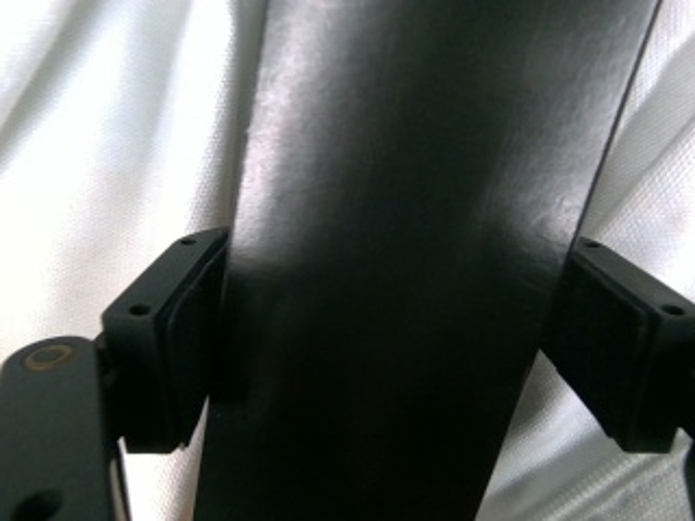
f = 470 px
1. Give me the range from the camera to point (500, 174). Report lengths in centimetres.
Roughly 7 centimetres
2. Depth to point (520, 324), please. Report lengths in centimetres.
Roughly 8 centimetres
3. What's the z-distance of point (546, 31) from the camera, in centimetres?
Roughly 7 centimetres
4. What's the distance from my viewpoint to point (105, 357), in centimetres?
Roughly 7 centimetres
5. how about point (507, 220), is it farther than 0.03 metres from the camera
Yes
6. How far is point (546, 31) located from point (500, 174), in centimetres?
Roughly 2 centimetres
